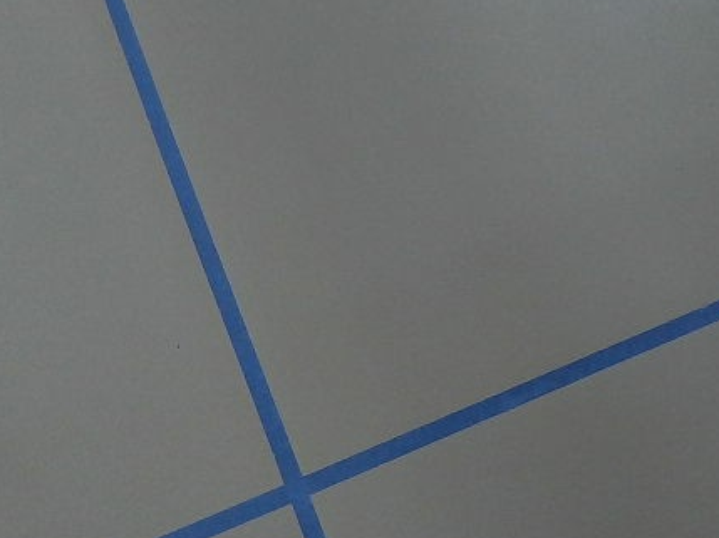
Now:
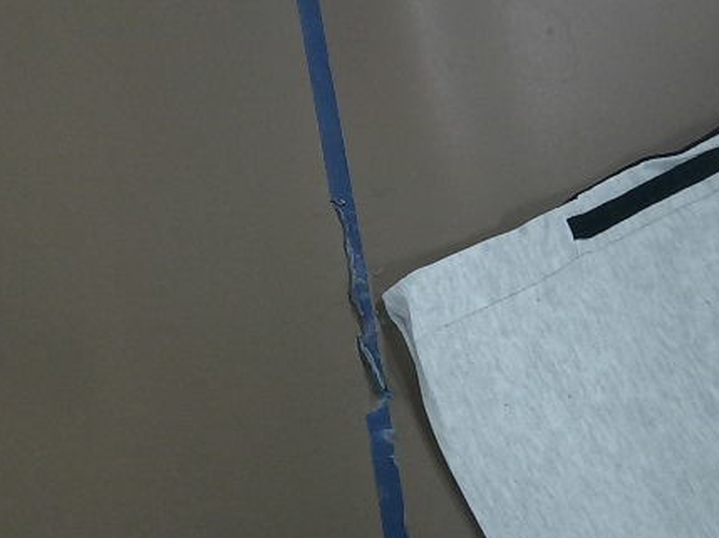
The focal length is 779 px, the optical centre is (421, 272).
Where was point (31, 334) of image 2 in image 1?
[641, 26]
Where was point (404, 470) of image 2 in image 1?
out of view
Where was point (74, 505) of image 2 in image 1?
[707, 120]
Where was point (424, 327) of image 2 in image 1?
out of view
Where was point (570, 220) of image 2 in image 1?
out of view
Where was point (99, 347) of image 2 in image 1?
[685, 24]
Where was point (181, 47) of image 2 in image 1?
out of view
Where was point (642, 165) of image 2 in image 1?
out of view
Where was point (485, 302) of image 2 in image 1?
out of view
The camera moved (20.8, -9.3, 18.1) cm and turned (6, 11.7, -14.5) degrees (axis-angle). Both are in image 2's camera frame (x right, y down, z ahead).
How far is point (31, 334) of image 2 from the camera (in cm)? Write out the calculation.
Match in image 1: (641, 26)
Lens distortion: small
With the camera's turn undone = (641, 26) rotated by (-6, -11.7, 14.5) degrees = (515, 160)
Disparity in x = 515 - 31 = 484 px
Pixels from centre = 515 - 421 = 94 px
Depth = (focal length * move right - pixels from centre * move ahead) / disparity = (779 * 20.8 - 94 * 18.1) / 484 = (16203.2 - 1701.4) / 484 = 14501.8 / 484 = 30.0 cm
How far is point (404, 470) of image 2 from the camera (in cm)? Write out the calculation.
Match in image 1: out of view, so can't triangulate
Estimated depth ≈ 32.4 cm
